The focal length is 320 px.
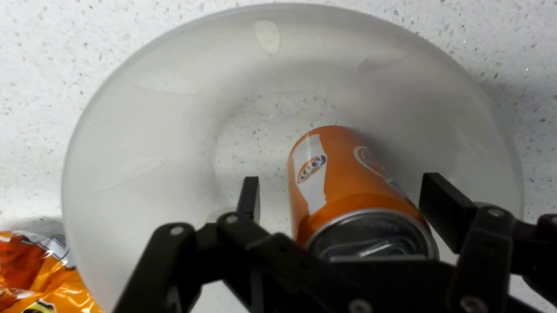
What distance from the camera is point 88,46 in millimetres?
196

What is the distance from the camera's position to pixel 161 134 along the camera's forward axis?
0.596 feet

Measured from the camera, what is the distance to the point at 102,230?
0.516 ft

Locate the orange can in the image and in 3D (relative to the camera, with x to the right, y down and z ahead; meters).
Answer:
[354, 191], at (0.030, 0.016, 0.129)

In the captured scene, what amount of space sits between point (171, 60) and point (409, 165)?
0.557ft

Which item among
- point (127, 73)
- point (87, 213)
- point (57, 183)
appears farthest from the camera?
point (57, 183)

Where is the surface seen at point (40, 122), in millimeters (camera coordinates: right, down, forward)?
(-163, -21, 215)

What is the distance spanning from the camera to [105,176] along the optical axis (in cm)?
14.7

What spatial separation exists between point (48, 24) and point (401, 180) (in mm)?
248

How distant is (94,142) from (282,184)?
128 mm

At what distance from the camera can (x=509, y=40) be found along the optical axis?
7.46 inches

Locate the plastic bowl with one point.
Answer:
[130, 138]

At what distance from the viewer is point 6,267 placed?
214 mm

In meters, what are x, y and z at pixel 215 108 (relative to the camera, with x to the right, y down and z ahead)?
(-0.042, -0.029, 0.203)

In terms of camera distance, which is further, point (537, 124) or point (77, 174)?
point (537, 124)

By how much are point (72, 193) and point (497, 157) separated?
0.580 ft

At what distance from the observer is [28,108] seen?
212mm

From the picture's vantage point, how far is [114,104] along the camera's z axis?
0.413 feet

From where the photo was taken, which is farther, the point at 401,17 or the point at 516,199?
the point at 401,17
